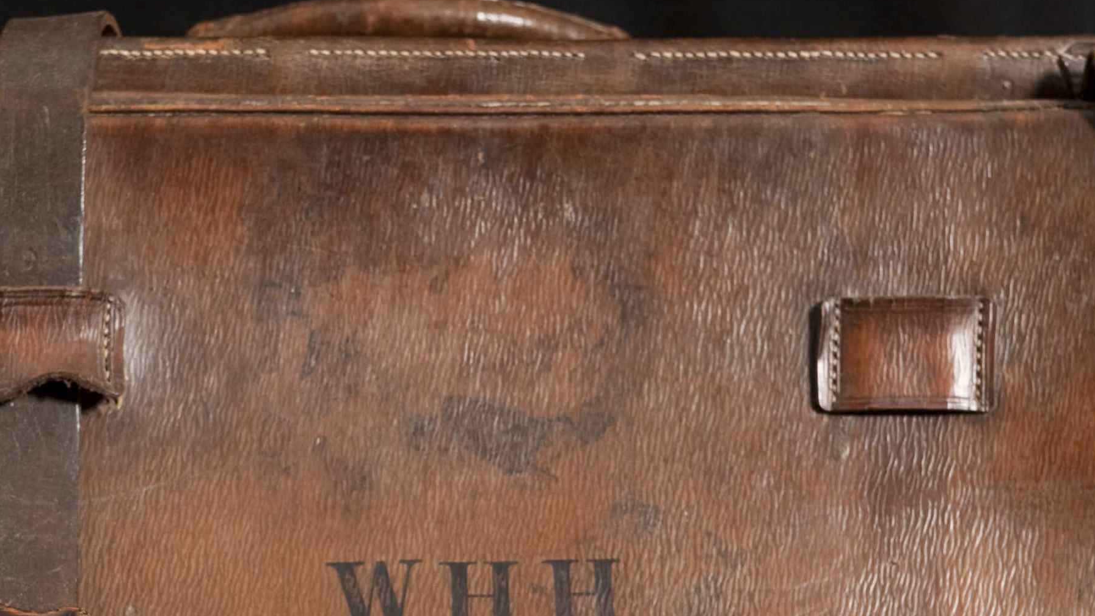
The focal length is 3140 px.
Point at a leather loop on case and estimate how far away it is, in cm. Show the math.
Position in the image: (904, 353)
Endpoints: (818, 358), (988, 351)
Size in the image = sqrt((988 - 818)^2 + (358 - 351)^2) = 170 px
Real size: about 5.1 cm
Depth = focal length * real size / size in the image = 3140 * 5.1 / 170 = 94.2 cm
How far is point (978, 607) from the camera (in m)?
0.939
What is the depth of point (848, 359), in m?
0.944
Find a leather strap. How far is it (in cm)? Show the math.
Position in the image: (33, 255)
Endpoints: (24, 605), (47, 22)
Size in the image = sqrt((47 - 24)^2 + (605 - 22)^2) = 583 px
Real size: about 17.4 cm
Depth = focal length * real size / size in the image = 3140 * 17.4 / 583 = 93.7 cm
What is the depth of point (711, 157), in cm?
95.7
